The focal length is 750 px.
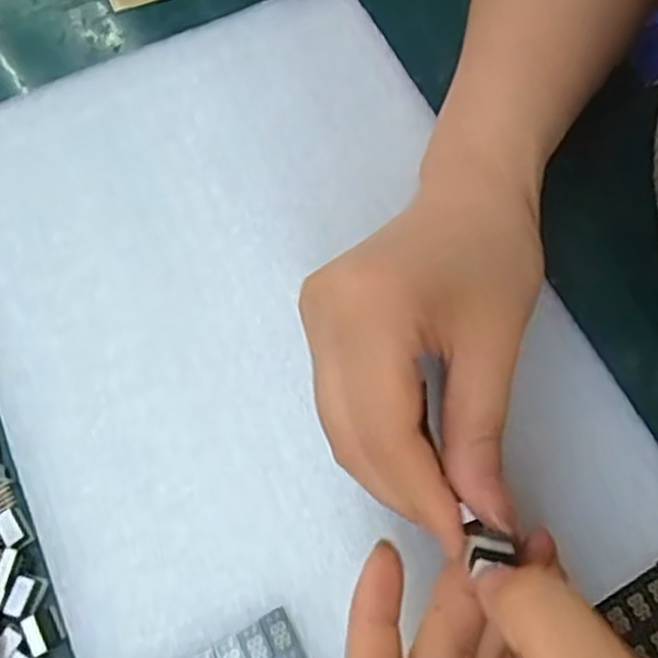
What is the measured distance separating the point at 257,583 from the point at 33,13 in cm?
28.4

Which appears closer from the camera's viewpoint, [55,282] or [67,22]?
[55,282]

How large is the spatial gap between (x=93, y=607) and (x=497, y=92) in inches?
8.90

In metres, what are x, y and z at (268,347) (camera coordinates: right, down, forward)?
(-0.023, 0.006, 0.294)

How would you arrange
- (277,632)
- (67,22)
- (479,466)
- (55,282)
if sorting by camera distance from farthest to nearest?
(67,22) → (55,282) → (277,632) → (479,466)

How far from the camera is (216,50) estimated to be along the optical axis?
1.115 feet

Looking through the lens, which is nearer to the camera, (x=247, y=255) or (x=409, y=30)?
(x=247, y=255)

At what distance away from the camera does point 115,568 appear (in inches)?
10.69

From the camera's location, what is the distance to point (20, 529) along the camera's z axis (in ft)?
0.92

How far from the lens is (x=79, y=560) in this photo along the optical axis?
27.2cm

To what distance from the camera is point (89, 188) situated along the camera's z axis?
1.045 ft

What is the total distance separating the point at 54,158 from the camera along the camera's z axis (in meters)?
0.32

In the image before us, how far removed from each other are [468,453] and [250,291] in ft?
0.39

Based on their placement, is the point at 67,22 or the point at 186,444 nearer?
the point at 186,444

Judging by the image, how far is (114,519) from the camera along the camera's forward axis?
27.6 centimetres

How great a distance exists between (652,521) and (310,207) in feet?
0.57

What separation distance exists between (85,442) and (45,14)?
21.6 cm

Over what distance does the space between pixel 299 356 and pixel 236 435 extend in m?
0.04

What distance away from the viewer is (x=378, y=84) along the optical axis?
332 mm

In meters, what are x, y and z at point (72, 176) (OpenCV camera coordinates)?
(-0.109, -0.066, 0.319)

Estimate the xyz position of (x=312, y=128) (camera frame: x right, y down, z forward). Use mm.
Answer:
(-7, -89, 326)

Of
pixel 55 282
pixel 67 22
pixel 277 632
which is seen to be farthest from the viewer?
pixel 67 22

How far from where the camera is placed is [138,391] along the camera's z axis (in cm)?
29.0
